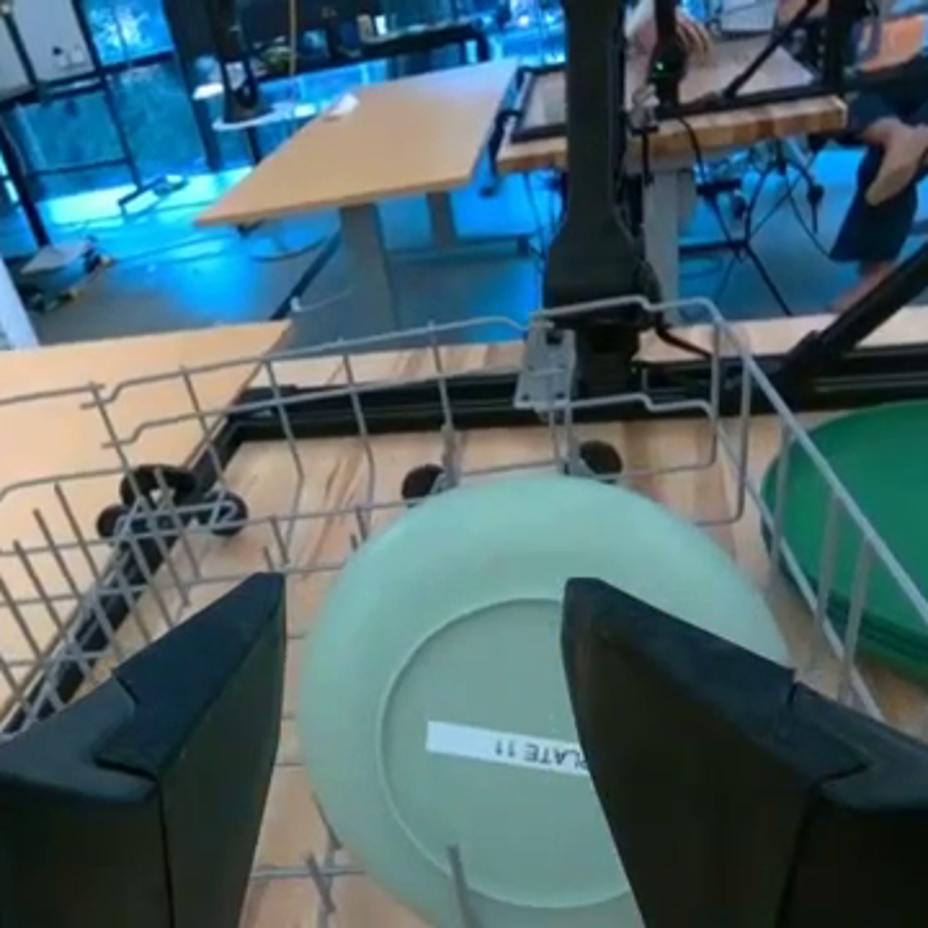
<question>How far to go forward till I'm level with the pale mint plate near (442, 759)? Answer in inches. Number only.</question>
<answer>6.3</answer>
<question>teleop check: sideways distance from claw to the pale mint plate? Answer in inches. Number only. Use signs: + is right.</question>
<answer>+0.9</answer>
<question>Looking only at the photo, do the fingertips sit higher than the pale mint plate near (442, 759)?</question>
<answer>yes</answer>
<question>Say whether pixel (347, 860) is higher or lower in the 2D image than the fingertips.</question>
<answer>lower</answer>
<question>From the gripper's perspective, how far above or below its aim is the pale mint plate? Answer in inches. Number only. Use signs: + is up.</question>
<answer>-6.0</answer>
